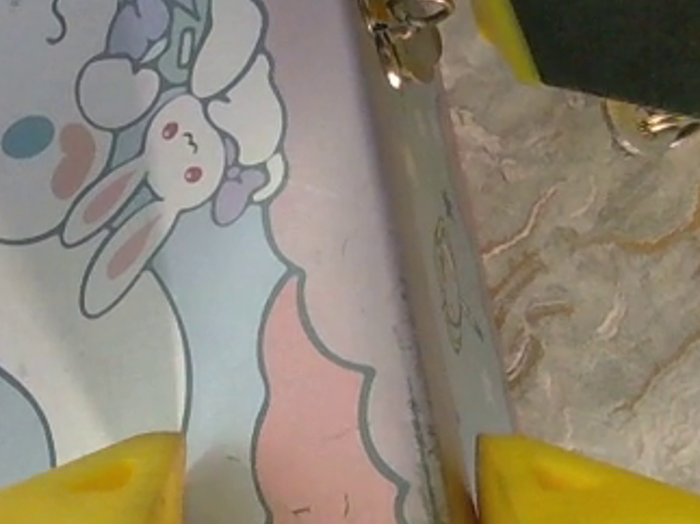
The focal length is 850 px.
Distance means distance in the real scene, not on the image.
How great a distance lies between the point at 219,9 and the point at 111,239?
0.029 metres

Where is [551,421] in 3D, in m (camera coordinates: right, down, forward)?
(0.035, 0.028, 0.155)

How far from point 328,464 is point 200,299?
0.022 metres

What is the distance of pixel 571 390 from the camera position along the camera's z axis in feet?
0.508

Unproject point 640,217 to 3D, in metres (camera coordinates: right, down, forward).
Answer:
(0.052, -0.008, 0.153)

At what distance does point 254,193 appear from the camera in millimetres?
91

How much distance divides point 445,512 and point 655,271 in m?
0.085

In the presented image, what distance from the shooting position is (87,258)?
9.8 centimetres

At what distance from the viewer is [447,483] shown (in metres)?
0.084

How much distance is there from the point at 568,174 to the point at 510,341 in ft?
0.106

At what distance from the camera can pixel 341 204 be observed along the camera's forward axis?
3.46 inches

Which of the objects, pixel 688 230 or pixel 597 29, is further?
pixel 688 230

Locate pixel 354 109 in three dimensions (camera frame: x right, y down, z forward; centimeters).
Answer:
(0.0, -1.6, 9.0)

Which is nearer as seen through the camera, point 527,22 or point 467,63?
point 527,22

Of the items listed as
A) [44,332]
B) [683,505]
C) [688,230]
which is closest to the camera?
[683,505]

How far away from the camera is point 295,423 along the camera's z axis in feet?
0.285

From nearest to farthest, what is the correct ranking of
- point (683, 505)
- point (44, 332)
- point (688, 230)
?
point (683, 505)
point (44, 332)
point (688, 230)

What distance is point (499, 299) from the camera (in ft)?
0.524

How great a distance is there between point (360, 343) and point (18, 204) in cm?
4.7

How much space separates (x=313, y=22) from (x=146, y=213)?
0.029 meters

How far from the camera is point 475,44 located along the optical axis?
16.5cm

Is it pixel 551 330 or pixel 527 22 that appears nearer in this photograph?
pixel 527 22

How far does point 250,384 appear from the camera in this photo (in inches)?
3.50
